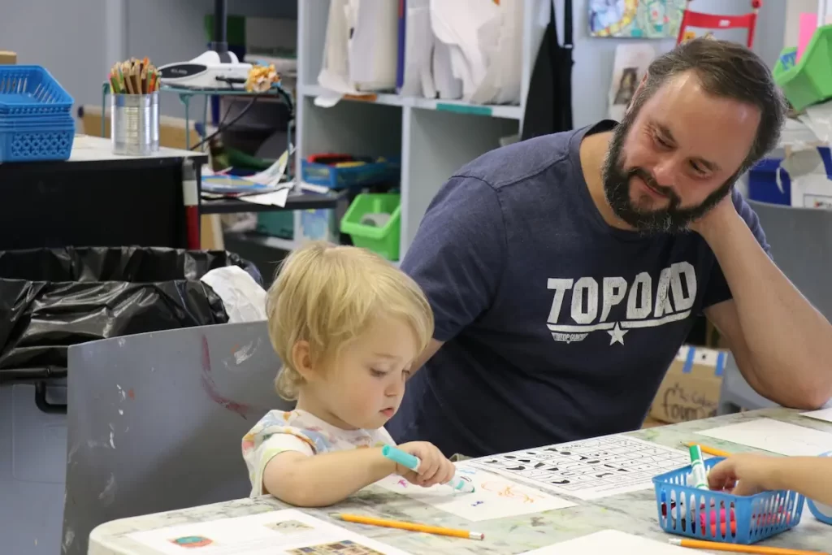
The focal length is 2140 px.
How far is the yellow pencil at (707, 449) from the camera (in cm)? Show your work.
Edge pixels: (686, 444), (728, 455)
Real span across the line of sight ~ 4.4 cm
Span in the image = sqrt((728 - 686)**2 + (455 - 444)**2) = 43 px
Depth = focal length * real span / span in the image = 2140 * 4.4 / 43 = 219.0 cm
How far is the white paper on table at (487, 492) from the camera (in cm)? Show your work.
Edge pixels: (376, 483), (574, 503)
Real span across the line of sight ~ 18.5 cm
Span in the image = sqrt((574 - 376)**2 + (503 - 483)**2) = 199 px
Depth = focal length * real span / span in the image = 2140 * 18.5 / 199 = 198.9 cm
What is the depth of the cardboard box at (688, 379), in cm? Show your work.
Edge pixels: (688, 345), (674, 423)
Real span across the line of sight ~ 15.3 cm
Span in the image = sqrt((688 - 674)**2 + (423 - 345)**2) = 79 px
Depth = focal length * real span / span in the image = 2140 * 15.3 / 79 = 414.5 cm
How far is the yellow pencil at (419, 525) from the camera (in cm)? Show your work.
Edge pixels: (338, 516), (483, 537)
Real span across the line of sight ~ 13.0 cm
Span in the image = sqrt((483 - 338)**2 + (537 - 516)**2) = 147 px
Depth = focal length * real span / span in the image = 2140 * 13.0 / 147 = 189.3 cm
